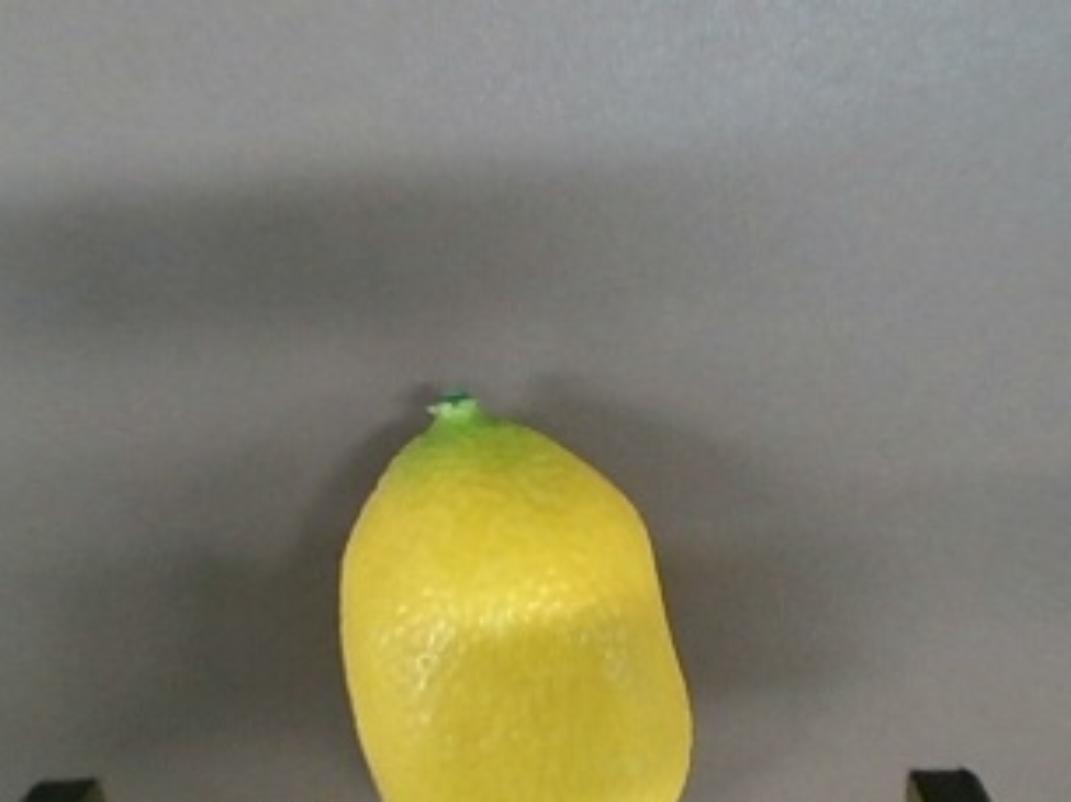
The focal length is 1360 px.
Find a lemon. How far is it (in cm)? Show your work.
Pixel: (512, 653)
Opposite edges: (343, 687), (665, 604)
Apparent size = √((665 − 343)² + (687 − 604)²) = 333 px
Physical size ≈ 5.7 cm
Depth = focal length × physical size / apparent size = 1360 × 5.7 / 333 = 23.3 cm
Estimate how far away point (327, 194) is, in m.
0.263
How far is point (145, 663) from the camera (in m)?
0.279
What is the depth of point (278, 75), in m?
0.259
